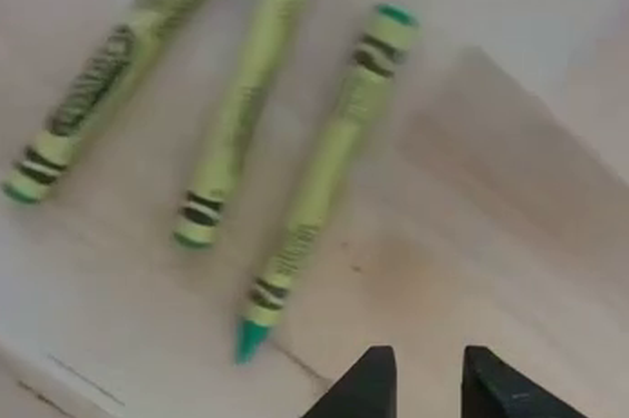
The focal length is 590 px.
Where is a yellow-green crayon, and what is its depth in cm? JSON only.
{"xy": [392, 31], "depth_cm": 12.5}
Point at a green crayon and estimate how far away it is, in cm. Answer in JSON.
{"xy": [218, 145], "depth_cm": 13.2}
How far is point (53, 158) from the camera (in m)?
0.13
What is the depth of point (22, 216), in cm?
14.2
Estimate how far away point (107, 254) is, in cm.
14.5
